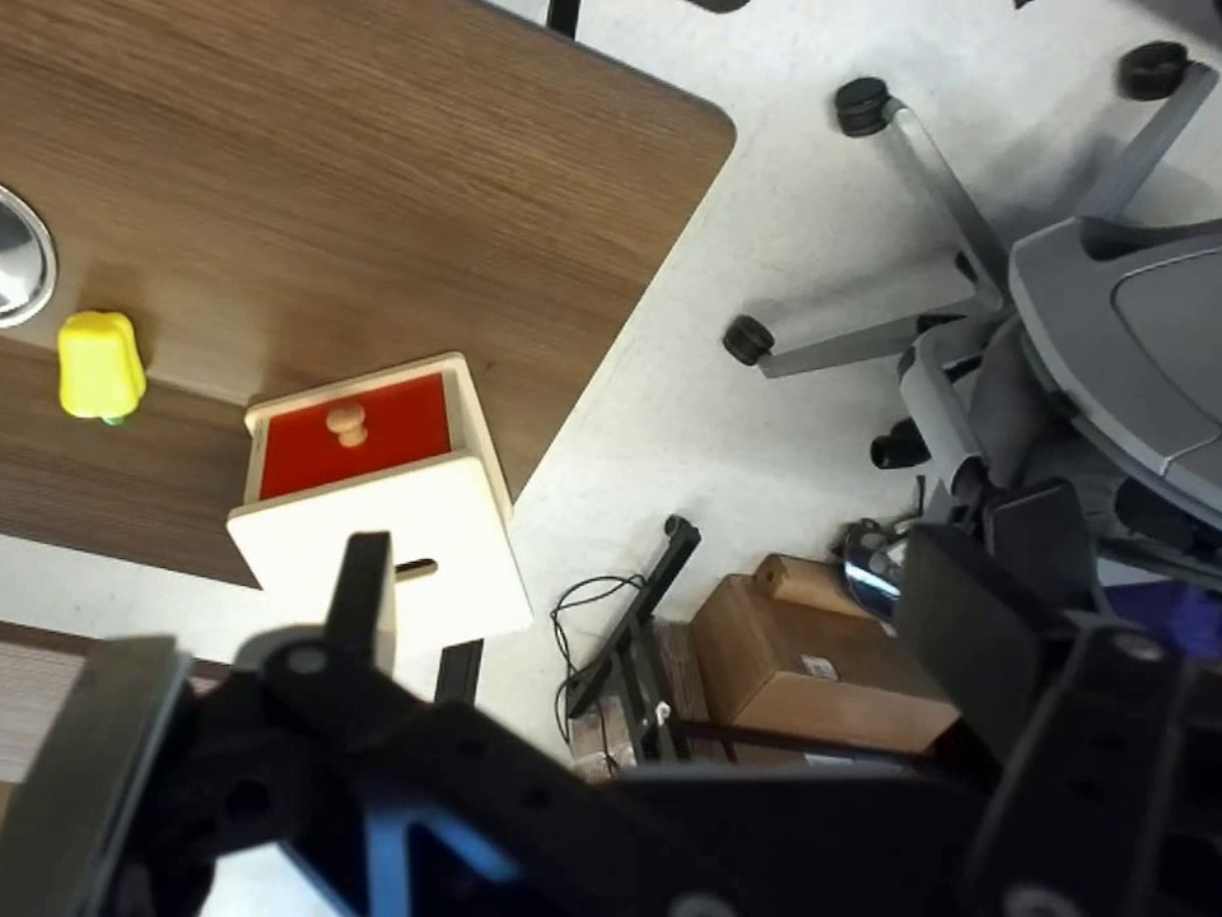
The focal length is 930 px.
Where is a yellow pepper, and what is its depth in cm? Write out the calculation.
Pixel: (99, 364)
Edge pixels: (99, 313), (104, 422)
Size in the image = sqrt((104 - 99)^2 + (422 - 313)^2) = 109 px
True size ≈ 6.3 cm
Distance from the camera = focal length * true size / size in the image = 930 * 6.3 / 109 = 53.8 cm
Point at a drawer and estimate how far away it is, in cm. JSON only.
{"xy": [411, 427], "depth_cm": 55.3}
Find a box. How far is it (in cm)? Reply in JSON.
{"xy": [449, 529], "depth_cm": 55.2}
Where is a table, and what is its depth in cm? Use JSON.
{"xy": [392, 191], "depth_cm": 52.3}
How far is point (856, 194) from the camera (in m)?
1.398
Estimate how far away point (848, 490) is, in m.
1.789
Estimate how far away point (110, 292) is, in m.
0.546
